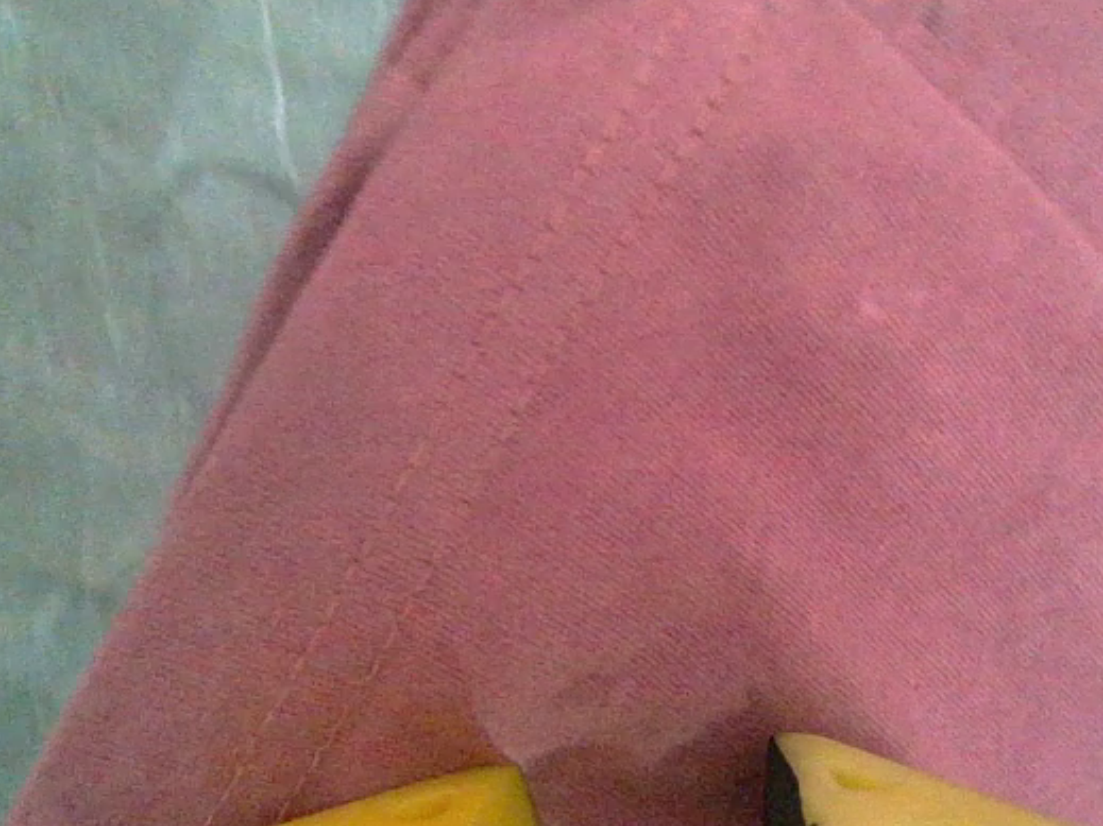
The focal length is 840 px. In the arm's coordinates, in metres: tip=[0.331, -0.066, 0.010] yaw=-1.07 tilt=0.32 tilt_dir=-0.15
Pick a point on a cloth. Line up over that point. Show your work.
Cloth: at (766, 385)
Going straight down, the gripper lands at: (636, 776)
Error right in the image ≈ 0.016 m
Error up in the image ≈ 0.044 m
Image right, in the arm's axes = (cos(yaw), sin(yaw)) = (cos(-1.07), sin(-1.07)) = (0.480, -0.877)
Image up, in the arm's axes = (-sin(yaw), cos(yaw)) = (0.877, 0.480)
Move = error right * image right + error up * image up = 0.016 * (0.480, -0.877) + 0.044 * (0.877, 0.480) = (0.046, 0.007) m
Goal = tip + move = (0.331, -0.066) + (0.046, 0.007) = (0.377, -0.059) m
Distance to move = sqrt(0.046^2 + 0.007^2) = 0.047 m
Lined up already (within 0.02 m)? 0.047 >= 0.02, so no
